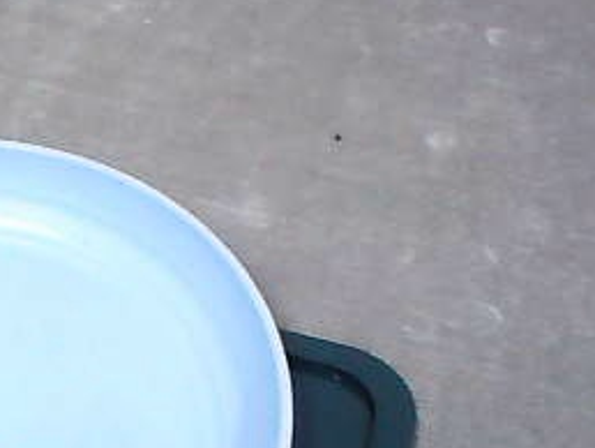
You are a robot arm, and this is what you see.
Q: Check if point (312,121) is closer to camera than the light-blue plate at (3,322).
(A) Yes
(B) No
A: B
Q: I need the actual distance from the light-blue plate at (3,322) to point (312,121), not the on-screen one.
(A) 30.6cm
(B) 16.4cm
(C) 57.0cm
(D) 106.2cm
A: B
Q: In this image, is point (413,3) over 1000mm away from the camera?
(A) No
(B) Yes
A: A
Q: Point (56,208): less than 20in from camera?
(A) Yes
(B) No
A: A
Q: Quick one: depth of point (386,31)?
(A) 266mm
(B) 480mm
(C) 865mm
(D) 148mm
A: B
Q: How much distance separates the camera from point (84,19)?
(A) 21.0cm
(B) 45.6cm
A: B
